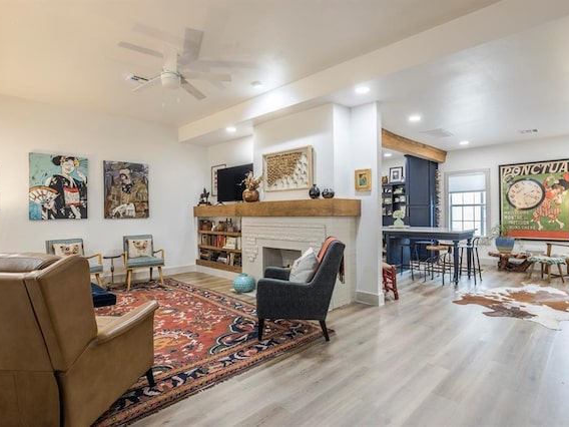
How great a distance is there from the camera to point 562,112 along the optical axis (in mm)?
4909

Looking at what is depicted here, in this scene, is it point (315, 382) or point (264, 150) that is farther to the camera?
point (264, 150)

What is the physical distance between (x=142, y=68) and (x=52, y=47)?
89cm

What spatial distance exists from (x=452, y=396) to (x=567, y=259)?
5.42 metres

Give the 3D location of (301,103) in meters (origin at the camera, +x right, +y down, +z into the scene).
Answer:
(0.23, -1.50, 4.36)

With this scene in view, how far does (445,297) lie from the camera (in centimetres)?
457

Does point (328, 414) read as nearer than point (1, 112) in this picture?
Yes

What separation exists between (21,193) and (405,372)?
581 centimetres

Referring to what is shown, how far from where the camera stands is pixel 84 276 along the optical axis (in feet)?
5.28

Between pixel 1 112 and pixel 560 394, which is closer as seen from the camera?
pixel 560 394

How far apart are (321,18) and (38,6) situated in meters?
2.46

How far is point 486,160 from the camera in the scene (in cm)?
730

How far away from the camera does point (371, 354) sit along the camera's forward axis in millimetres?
2767

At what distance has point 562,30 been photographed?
2685mm

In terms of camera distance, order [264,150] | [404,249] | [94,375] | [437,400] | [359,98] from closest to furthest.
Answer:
[94,375]
[437,400]
[359,98]
[264,150]
[404,249]

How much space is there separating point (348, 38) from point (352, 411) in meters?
3.31

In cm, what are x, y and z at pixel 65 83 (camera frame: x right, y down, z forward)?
(-300, -178, 445)

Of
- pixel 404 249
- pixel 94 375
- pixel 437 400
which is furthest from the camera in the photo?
pixel 404 249

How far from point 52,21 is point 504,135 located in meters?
7.42

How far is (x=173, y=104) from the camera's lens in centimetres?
524

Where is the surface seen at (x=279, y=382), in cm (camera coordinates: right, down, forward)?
(-3, 123, 233)

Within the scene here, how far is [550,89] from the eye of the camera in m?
4.02

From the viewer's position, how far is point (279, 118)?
5002 mm
